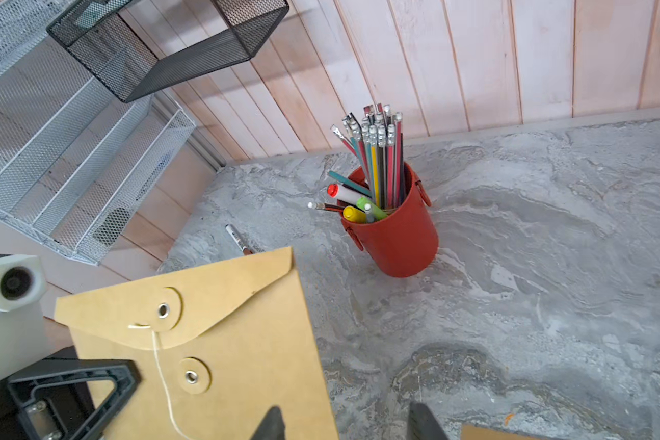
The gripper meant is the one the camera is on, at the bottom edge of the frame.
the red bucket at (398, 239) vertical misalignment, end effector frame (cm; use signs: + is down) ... 10
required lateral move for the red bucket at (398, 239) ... right
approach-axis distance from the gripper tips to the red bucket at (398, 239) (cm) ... 29
